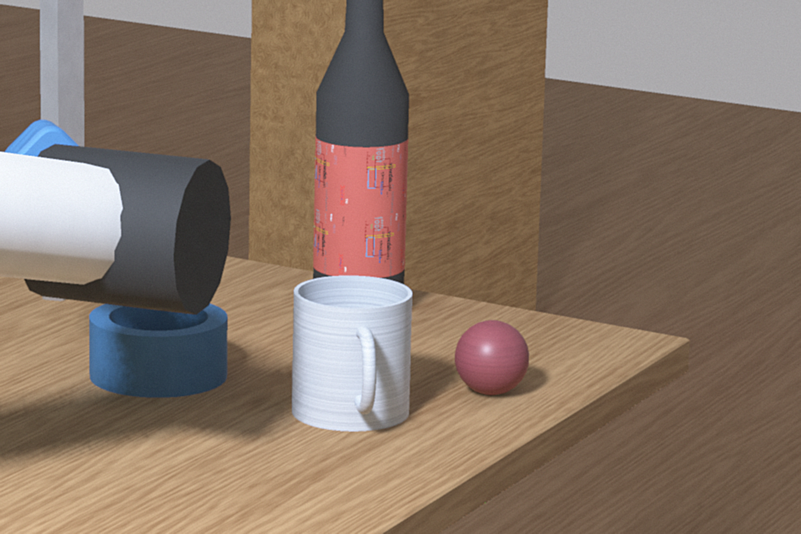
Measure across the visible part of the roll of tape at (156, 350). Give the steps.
Real span ≈ 10.4 cm
Edges: (89, 350), (227, 350)
Apparent span = 227 - 89 = 138 px
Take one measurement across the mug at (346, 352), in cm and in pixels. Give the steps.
Real span ≈ 8.5 cm
Edges: (293, 351), (410, 354)
Apparent span = √((410 - 293)² + (354 - 351)²) = 117 px
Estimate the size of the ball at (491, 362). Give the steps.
Real span ≈ 5.5 cm
Edges: (491, 320), (491, 394)
Apparent span = 394 - 320 = 74 px
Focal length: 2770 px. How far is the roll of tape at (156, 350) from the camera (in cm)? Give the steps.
Depth = focal length × real span / apparent span = 2770 × 10.4 / 138 = 208.8 cm
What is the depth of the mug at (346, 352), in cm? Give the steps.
Depth = focal length × real span / apparent span = 2770 × 8.5 / 117 = 201.2 cm
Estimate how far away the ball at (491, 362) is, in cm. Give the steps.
Depth = focal length × real span / apparent span = 2770 × 5.5 / 74 = 205.9 cm
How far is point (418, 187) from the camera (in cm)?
434.0
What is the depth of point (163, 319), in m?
2.158
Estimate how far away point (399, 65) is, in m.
4.222
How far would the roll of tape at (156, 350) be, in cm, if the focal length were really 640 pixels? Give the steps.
Depth = focal length × real span / apparent span = 640 × 10.4 / 138 = 48.2 cm
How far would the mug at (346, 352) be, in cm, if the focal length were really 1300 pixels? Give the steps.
Depth = focal length × real span / apparent span = 1300 × 8.5 / 117 = 94.4 cm
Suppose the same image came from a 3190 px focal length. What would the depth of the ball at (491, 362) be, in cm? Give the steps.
Depth = focal length × real span / apparent span = 3190 × 5.5 / 74 = 237.1 cm
